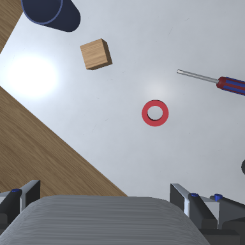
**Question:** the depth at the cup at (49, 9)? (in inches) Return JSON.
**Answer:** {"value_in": 16.7}

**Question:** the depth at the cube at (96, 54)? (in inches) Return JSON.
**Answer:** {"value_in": 16.4}

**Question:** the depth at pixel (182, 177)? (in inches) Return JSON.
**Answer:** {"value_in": 18.9}

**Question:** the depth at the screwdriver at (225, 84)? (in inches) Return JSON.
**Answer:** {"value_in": 16.2}

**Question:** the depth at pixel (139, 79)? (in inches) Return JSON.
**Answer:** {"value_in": 18.0}

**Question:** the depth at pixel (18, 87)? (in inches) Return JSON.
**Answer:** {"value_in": 20.0}

